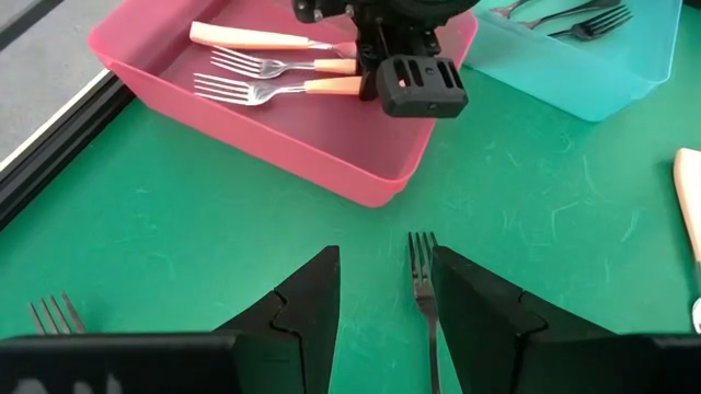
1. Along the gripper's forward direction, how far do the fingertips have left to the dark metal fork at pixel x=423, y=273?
~138 mm.
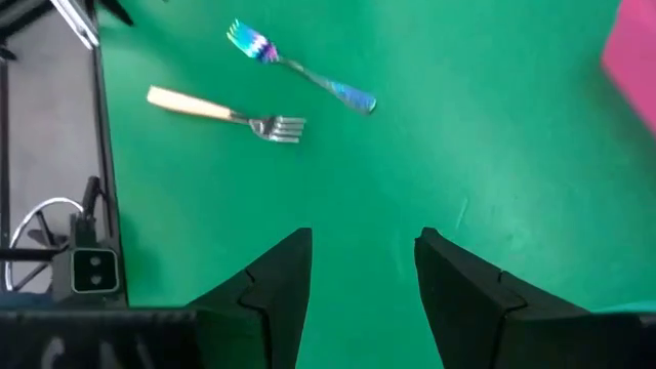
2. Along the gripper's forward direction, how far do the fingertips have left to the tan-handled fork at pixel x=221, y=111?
~254 mm.
